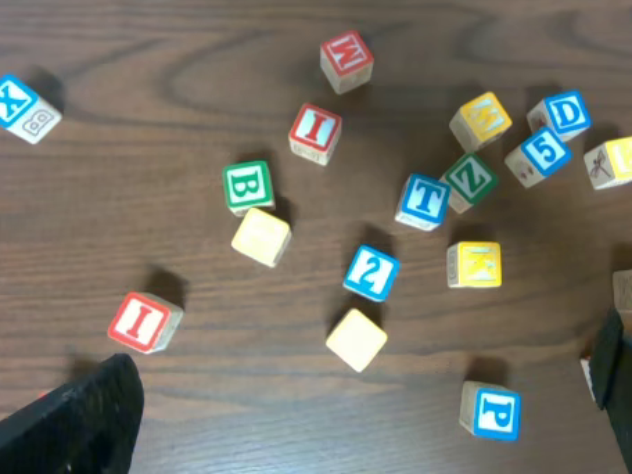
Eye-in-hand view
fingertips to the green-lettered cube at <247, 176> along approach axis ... 22.2 centimetres.
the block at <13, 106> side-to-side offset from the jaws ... 23.8 centimetres to the left.
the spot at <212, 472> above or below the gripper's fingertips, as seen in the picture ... Below.
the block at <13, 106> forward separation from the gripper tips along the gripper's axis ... 23.7 centimetres.
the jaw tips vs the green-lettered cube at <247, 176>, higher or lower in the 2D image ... Lower.
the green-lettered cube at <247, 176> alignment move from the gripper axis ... 7.8 centimetres to the left; 2.9 centimetres down.
